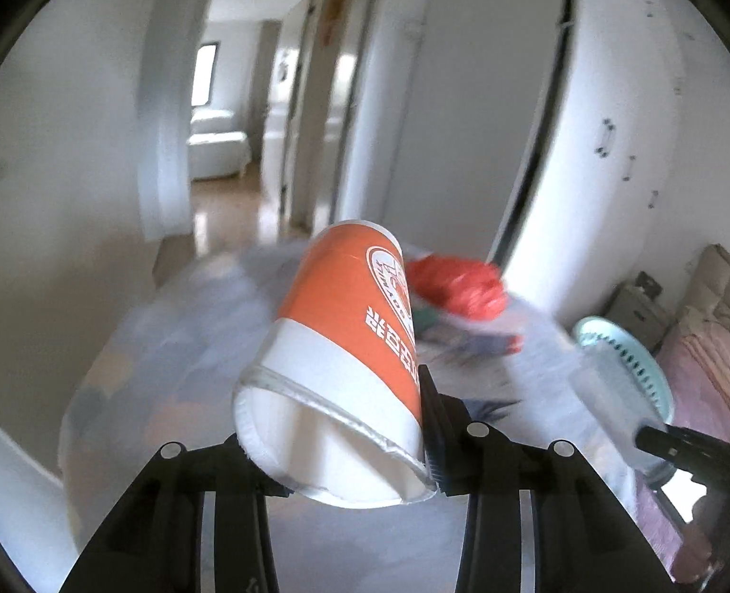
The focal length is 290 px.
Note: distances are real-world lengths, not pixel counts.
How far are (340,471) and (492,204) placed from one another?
0.72 meters

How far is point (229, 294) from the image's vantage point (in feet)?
0.96

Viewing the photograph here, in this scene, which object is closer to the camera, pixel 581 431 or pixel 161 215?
pixel 581 431

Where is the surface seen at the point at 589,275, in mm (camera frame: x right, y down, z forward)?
(1083, -110, 1107)

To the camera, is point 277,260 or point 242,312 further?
point 277,260

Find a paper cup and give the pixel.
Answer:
(345, 350)

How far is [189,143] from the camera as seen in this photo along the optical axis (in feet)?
5.11

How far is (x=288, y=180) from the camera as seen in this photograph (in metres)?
2.10

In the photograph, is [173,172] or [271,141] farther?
[271,141]

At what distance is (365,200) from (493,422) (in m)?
0.97

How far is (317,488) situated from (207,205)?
2.85 meters

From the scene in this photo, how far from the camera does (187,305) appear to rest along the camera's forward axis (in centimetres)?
26.6

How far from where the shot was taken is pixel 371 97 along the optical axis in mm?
821

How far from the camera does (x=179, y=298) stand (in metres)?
0.27

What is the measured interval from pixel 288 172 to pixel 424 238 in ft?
5.14

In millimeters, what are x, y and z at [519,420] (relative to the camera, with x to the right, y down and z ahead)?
(147, 117, 232)

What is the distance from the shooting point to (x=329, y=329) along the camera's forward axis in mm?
78

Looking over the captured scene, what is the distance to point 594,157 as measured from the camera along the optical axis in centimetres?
58.7
